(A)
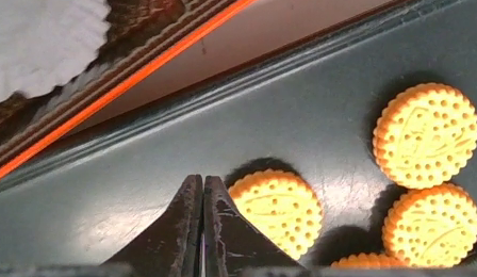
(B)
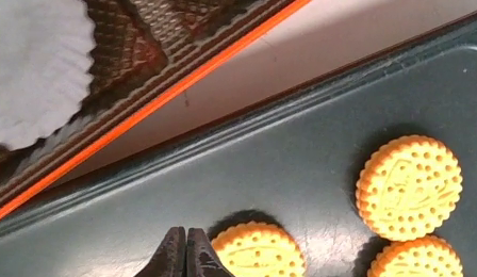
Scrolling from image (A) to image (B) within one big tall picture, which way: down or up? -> up
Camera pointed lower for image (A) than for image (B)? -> yes
